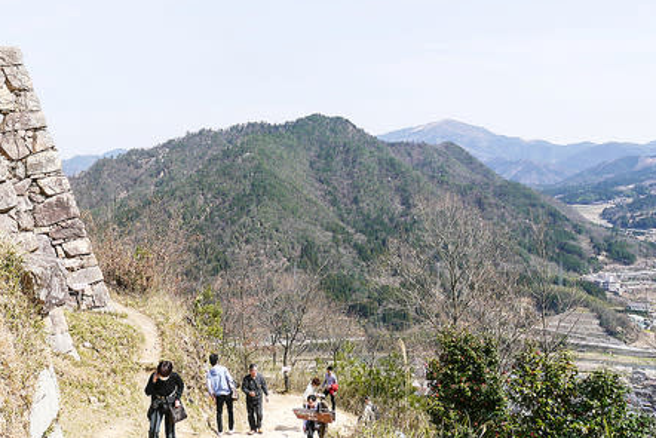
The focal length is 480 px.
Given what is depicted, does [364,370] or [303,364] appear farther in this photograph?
[303,364]

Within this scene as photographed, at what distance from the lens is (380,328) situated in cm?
3489

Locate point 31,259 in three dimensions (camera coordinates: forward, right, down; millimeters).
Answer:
(5387, -3436, 463)

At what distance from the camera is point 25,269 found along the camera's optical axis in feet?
15.8

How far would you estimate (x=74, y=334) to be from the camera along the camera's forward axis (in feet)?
27.8

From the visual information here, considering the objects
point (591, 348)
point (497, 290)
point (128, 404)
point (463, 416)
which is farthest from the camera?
point (591, 348)

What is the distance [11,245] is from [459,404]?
863 cm

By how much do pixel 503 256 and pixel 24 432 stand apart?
28.6 metres

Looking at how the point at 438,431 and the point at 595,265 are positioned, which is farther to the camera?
the point at 595,265

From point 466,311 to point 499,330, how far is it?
1.65m

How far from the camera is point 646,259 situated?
7367cm

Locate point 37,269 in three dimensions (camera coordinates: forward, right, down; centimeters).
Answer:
(493, -307, 53)

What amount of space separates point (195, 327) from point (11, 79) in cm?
647

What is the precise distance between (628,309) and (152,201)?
121ft

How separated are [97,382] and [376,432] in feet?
16.0

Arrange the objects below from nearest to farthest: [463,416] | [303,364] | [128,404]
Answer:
[128,404] < [463,416] < [303,364]

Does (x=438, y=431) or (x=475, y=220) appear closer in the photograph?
(x=438, y=431)

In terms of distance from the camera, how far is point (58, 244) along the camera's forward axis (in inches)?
373

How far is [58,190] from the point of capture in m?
9.31

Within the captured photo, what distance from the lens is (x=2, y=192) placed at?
7.56m

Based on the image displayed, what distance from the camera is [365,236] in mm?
74628

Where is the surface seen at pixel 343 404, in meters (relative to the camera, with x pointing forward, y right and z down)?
(13.77, 0.42, 5.26)

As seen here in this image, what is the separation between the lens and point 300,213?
69.0m
